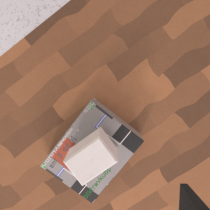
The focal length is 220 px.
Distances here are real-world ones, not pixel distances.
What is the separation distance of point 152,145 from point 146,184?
0.045m

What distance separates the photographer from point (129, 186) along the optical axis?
0.249 metres

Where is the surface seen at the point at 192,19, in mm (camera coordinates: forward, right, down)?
(222, 87, -85)

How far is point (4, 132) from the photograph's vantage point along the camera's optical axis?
24.4 cm

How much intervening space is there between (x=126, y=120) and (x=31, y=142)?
4.15 inches

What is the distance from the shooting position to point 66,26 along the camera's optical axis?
226 mm

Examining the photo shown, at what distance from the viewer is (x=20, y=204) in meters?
0.256

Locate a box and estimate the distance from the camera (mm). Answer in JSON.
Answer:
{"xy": [81, 131], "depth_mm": 213}

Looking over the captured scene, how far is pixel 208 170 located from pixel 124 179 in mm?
93

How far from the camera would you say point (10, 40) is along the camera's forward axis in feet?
0.753

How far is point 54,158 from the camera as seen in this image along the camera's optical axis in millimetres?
218

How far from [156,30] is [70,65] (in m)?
0.094

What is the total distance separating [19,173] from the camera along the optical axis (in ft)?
0.820

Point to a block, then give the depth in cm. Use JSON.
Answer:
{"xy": [91, 156], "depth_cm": 18.1}

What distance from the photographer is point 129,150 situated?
0.705ft

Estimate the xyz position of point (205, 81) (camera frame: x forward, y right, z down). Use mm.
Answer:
(231, 105, -24)
